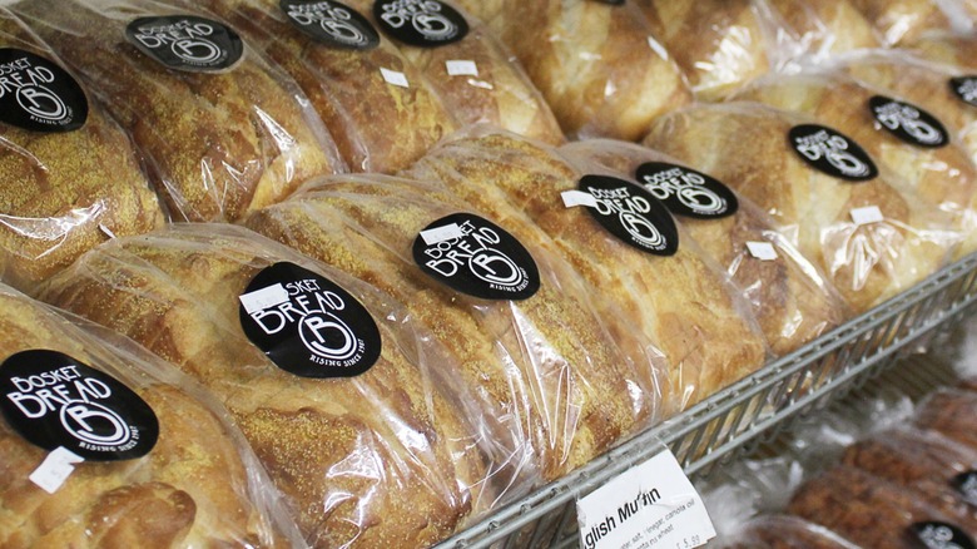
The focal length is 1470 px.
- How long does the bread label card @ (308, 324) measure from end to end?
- It's 7.7cm long.
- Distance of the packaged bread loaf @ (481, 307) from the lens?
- I'd estimate 84.3cm.
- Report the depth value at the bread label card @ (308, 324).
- It's roughly 75.3cm from the lens.
